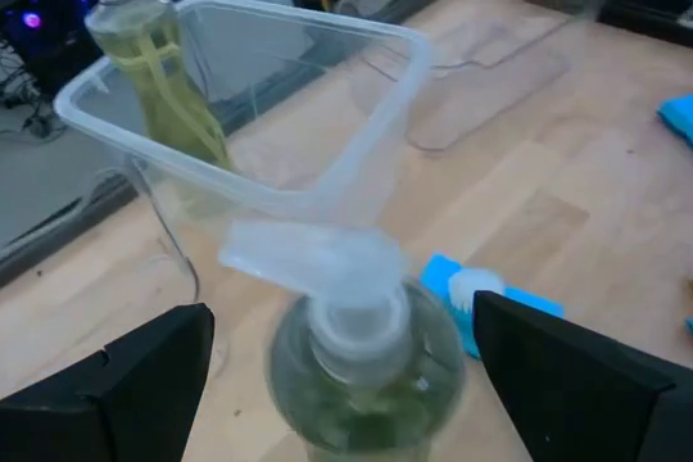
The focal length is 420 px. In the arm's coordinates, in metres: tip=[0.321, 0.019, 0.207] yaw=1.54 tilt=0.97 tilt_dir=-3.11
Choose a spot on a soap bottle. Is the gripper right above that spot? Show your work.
Soap bottle: pixel (366, 367)
Where the gripper would land: (338, 307)
Gap right in the image: about 0.006 m
Gap up in the image: about -0.014 m
Image right, in the arm's axes = (cos(yaw), sin(yaw)) = (cos(1.54), sin(1.54)) = (0.031, 1.000)
Image up, in the arm's axes = (-sin(yaw), cos(yaw)) = (-1.000, 0.031)
Move = gap right * image right + gap up * image up = 0.006 * (0.031, 1.000) + (-0.014) * (-1.000, 0.031) = (0.014, 0.006) m
Goal = tip + move = (0.321, 0.019) + (0.014, 0.006) = (0.335, 0.025) m
Distance to move = sqrt(0.014^2 + 0.006^2) = 0.015 m
Lined up (within 0.02 m)? 0.015 < 0.02, so yes
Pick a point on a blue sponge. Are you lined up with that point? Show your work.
Blue sponge: pixel (440, 268)
Where the gripper would land: (338, 307)
Gap right in the image: about 0.086 m
Gap up in the image: about 0.126 m
Image right, in the arm's axes = (cos(yaw), sin(yaw)) = (cos(1.54), sin(1.54)) = (0.031, 1.000)
Image up, in the arm's axes = (-sin(yaw), cos(yaw)) = (-1.000, 0.031)
Move = gap right * image right + gap up * image up = 0.086 * (0.031, 1.000) + 0.126 * (-1.000, 0.031) = (-0.123, 0.090) m
Goal = tip + move = (0.321, 0.019) + (-0.123, 0.090) = (0.198, 0.109) m
Distance to move = sqrt((-0.123)^2 + 0.090^2) = 0.152 m
Lined up (within 0.02 m)? 0.152 >= 0.02, so no
